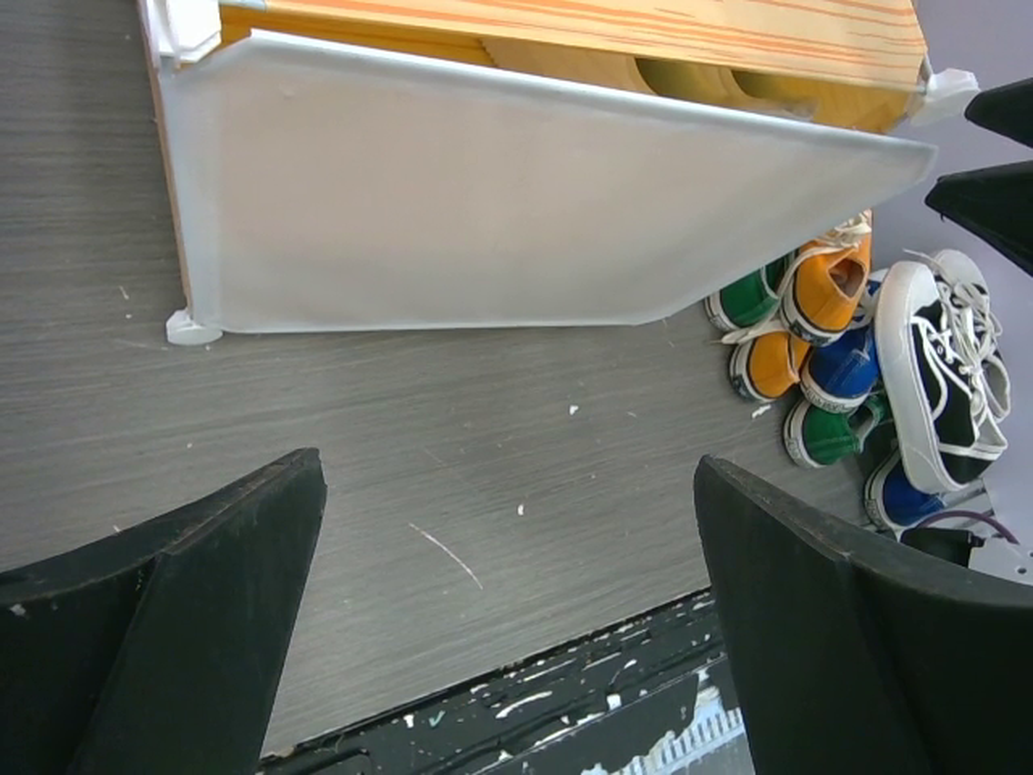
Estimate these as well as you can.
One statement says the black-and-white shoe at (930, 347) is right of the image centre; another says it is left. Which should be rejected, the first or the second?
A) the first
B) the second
B

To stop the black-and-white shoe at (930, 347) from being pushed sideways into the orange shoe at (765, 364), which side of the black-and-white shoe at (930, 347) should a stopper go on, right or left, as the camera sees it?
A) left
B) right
A

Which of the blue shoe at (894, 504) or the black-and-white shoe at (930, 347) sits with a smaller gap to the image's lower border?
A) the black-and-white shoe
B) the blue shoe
B

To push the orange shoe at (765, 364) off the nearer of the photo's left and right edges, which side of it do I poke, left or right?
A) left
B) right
A

